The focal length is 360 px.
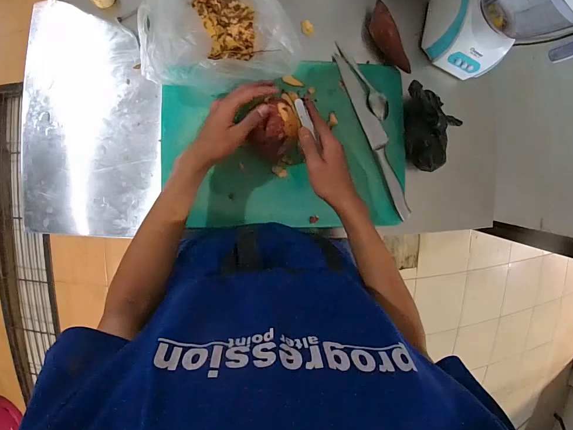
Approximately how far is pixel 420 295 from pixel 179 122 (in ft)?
4.698

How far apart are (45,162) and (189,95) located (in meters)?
0.318

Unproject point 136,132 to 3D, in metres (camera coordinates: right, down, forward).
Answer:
(-0.270, -0.148, 0.599)

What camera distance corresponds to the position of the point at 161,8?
47.3 cm

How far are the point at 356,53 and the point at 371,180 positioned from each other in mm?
239

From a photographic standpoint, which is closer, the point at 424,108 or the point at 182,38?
the point at 182,38

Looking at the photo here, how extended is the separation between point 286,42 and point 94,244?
1.290 m

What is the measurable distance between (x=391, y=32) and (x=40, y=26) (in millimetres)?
712

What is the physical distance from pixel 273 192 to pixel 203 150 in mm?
171

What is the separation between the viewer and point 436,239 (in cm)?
158.7

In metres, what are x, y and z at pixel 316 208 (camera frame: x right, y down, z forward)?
(0.055, -0.011, 0.649)

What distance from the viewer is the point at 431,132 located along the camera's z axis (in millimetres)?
610

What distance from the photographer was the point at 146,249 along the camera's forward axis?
452 mm

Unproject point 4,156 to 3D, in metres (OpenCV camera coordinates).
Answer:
(-1.283, -0.239, 1.263)

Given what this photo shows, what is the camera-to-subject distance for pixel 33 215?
58.6 cm

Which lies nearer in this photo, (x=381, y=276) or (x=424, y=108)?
(x=381, y=276)

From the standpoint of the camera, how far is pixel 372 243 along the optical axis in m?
0.519

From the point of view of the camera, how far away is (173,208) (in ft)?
1.582

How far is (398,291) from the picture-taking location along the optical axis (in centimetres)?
49.7

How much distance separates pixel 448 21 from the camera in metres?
0.556
